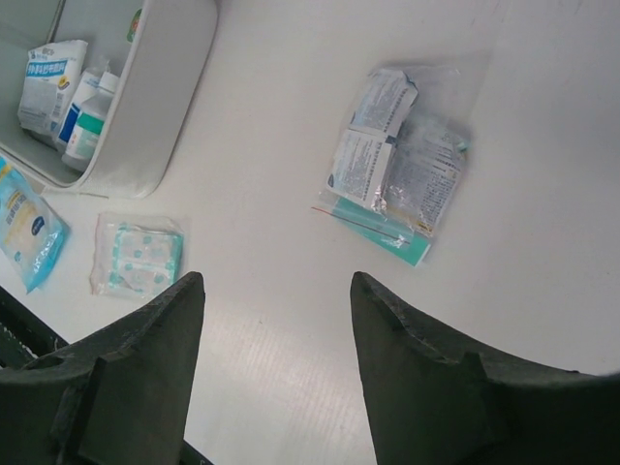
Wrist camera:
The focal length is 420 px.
Query: Would you say the pale green inner wall @ (13,48) or the surface at (196,19) is farther from the camera?
Result: the pale green inner wall @ (13,48)
Query: Which is closer to the camera if you compare the surface at (119,192) and the surface at (331,183)?
Result: the surface at (331,183)
Query: Camera-to-surface at (230,384) range?
Result: ~36.4 cm
Query: Is the surface at (153,387) at a shallower depth than the surface at (184,306)? Yes or no?
Result: yes
Query: How much is the distance from the pale green inner wall @ (13,48) to the surface at (153,387)?
Result: ~54.4 cm
